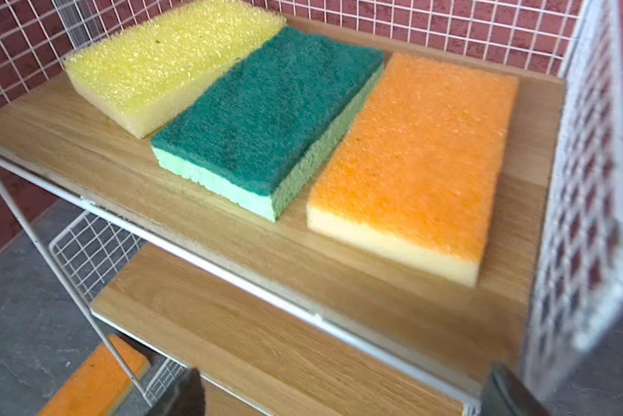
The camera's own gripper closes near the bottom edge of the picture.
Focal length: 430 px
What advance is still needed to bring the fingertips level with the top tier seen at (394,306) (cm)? approximately 5.5 centimeters
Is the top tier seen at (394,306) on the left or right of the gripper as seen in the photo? right
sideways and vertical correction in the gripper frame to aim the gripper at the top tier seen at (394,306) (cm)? 2.3 centimeters right, 3.2 centimeters down
